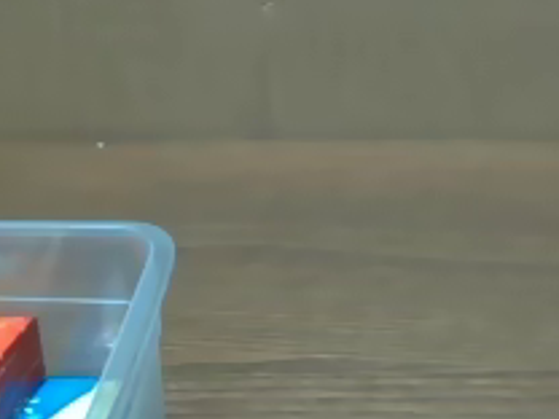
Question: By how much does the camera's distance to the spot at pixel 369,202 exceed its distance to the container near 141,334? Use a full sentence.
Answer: Subtracting the depth of the container near 141,334 from that of the spot at pixel 369,202 gives 280 millimeters.

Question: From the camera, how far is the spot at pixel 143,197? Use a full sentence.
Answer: The spot at pixel 143,197 lies at roughly 572 millimeters from the camera.

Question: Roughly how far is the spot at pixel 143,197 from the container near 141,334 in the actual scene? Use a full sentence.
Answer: distance from the spot at pixel 143,197 to the container near 141,334 is roughly 310 millimeters

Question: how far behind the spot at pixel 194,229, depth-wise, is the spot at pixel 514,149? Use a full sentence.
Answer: From the viewpoint, the spot at pixel 514,149 is farther than the spot at pixel 194,229 by approximately 81 millimeters.

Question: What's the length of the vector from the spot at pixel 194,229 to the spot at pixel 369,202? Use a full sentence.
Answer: The Euclidean distance from the spot at pixel 194,229 to the spot at pixel 369,202 measures 110 millimeters.

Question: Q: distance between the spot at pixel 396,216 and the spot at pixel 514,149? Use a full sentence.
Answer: distance from the spot at pixel 396,216 to the spot at pixel 514,149 is roughly 130 millimeters

